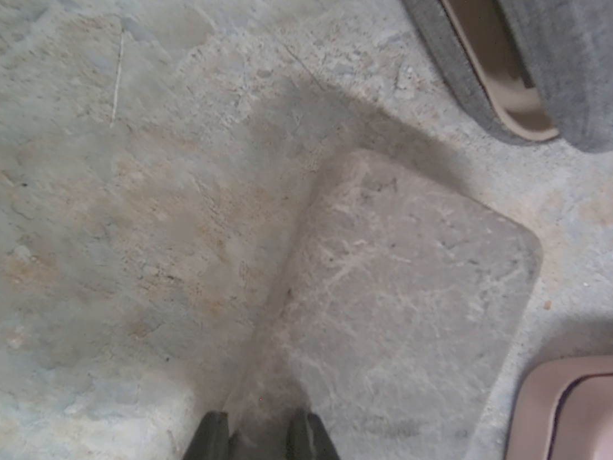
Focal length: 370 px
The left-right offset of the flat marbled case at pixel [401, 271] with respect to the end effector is 3.3 centimeters to the right.
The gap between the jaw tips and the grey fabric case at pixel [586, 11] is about 11.3 centimeters.
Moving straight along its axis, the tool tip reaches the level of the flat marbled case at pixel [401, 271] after 1.5 centimeters.
